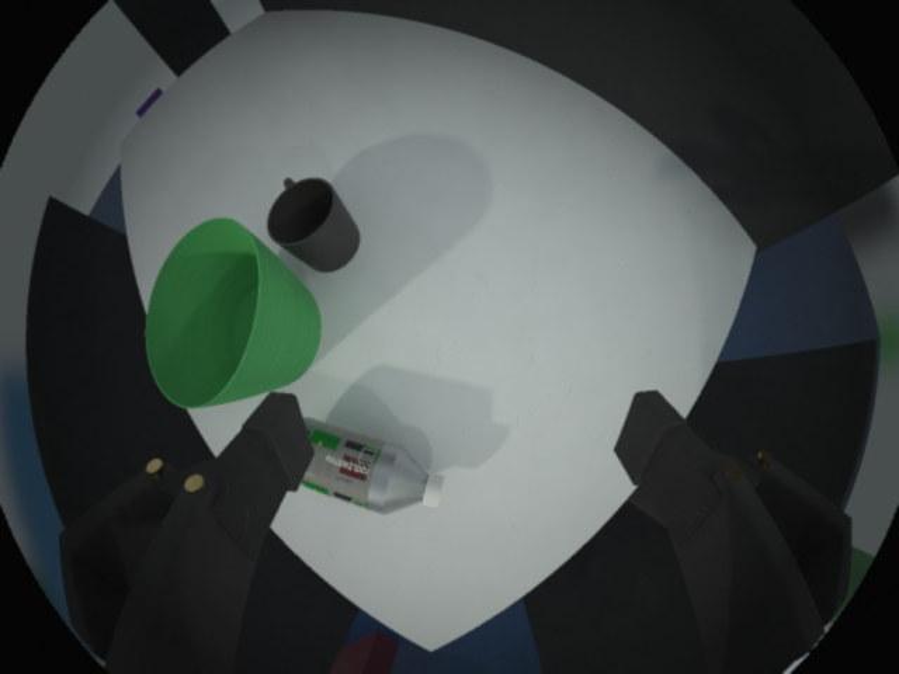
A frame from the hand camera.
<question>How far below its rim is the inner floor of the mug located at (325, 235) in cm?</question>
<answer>7 cm</answer>
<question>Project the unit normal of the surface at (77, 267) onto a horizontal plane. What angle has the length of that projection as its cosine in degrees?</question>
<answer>0°</answer>
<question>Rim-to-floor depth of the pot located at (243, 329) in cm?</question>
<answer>12 cm</answer>
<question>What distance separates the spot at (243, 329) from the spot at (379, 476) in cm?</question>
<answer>24 cm</answer>
